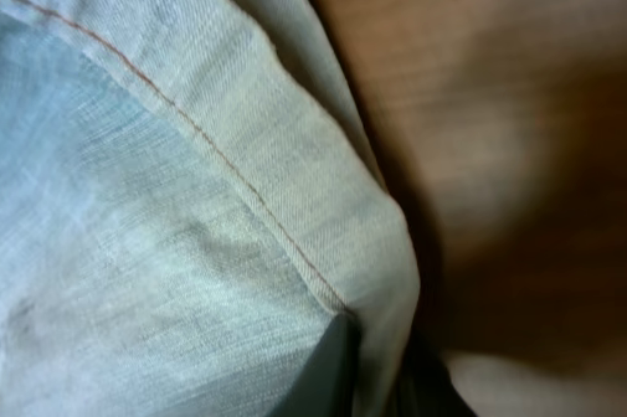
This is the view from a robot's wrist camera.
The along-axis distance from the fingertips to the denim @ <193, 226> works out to 2.7 cm.
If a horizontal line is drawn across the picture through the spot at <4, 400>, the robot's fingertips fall above it.
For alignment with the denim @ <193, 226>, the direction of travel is left.
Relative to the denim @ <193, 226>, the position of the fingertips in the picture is lower.
